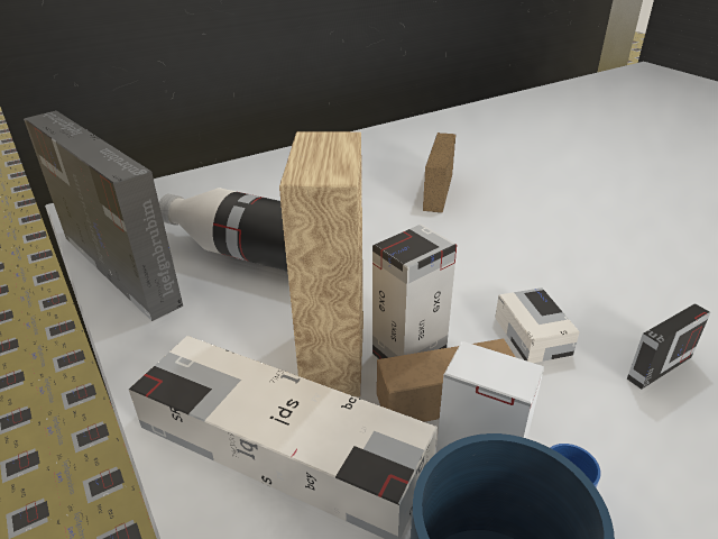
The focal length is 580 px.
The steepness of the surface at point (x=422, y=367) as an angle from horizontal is 0°.
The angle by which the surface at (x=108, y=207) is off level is 90°.
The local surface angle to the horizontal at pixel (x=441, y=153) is 0°.
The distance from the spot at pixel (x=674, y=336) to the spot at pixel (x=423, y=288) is 181 millimetres.
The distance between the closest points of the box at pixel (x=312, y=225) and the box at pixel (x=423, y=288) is 8 millimetres.
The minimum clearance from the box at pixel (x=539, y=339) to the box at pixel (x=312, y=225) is 112 millimetres.
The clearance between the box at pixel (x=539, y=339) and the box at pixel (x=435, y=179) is 181 millimetres.
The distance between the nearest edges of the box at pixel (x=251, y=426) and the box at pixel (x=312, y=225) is 15 millimetres.
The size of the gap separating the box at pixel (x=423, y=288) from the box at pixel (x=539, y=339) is 55 millimetres.
